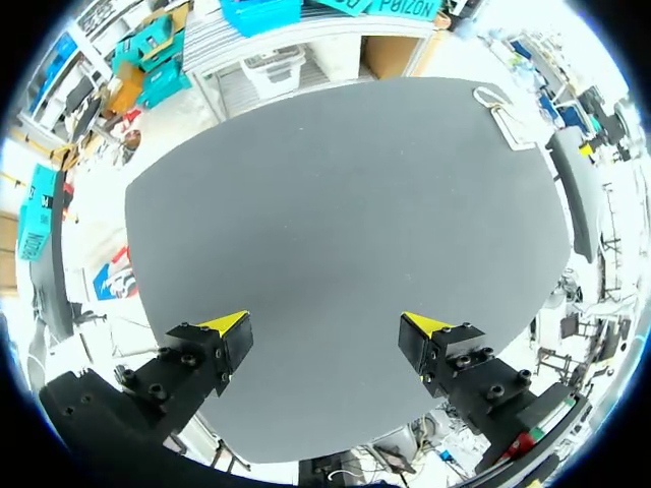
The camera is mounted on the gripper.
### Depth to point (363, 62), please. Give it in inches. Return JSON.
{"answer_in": 47}

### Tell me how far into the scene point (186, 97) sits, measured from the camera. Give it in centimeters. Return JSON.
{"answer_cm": 111}

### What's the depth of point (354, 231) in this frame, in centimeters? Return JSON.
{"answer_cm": 33}

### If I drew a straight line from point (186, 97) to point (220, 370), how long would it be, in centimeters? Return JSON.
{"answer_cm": 187}

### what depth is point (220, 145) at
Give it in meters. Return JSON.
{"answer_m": 0.34}

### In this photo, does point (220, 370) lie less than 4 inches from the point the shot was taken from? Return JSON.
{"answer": true}

